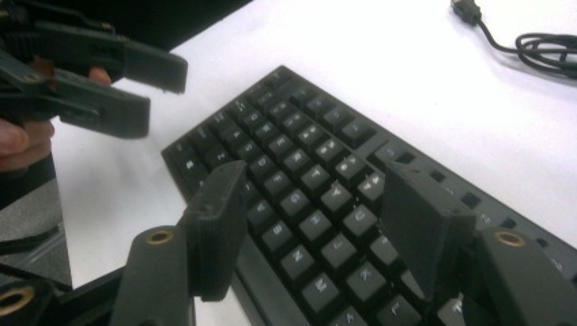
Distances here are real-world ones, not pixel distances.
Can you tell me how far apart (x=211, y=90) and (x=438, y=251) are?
0.273m

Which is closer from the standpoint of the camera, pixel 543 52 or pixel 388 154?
pixel 388 154

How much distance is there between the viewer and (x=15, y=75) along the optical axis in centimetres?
13.4

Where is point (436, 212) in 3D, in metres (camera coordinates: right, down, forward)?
(0.036, 0.012, 0.071)

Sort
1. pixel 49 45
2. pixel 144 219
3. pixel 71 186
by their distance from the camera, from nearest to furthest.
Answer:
1. pixel 49 45
2. pixel 144 219
3. pixel 71 186

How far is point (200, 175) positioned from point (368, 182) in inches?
4.47

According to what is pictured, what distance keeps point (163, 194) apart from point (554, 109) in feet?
0.896

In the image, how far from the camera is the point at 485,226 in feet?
0.431

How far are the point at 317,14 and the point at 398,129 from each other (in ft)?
0.658

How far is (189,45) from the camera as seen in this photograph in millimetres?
377

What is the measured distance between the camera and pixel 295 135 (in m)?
0.204

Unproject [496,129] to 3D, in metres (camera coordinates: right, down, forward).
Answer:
(0.132, -0.021, 0.186)

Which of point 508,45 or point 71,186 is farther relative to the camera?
point 71,186

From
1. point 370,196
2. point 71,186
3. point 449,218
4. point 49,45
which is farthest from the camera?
point 71,186

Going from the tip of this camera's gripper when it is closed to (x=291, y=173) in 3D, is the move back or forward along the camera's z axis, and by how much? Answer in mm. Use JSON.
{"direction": "forward", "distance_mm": 71}

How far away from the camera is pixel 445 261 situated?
2.80 inches

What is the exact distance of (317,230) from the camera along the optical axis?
0.509ft

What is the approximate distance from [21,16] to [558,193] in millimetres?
314

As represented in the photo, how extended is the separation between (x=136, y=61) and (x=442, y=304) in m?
0.219

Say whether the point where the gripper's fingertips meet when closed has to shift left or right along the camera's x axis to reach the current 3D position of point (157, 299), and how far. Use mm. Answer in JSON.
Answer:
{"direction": "left", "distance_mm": 31}

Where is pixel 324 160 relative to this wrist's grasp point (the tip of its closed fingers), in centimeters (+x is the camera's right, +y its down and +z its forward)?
(1.3, -0.8, 6.8)

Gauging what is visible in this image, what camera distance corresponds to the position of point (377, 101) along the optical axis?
0.751 feet

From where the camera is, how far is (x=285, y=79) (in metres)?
0.244

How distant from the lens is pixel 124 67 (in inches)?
7.73

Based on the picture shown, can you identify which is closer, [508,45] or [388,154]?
[388,154]

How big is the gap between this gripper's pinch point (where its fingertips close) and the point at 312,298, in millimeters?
61

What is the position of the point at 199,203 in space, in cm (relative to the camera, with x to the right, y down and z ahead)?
(-2.2, 1.0, 7.5)
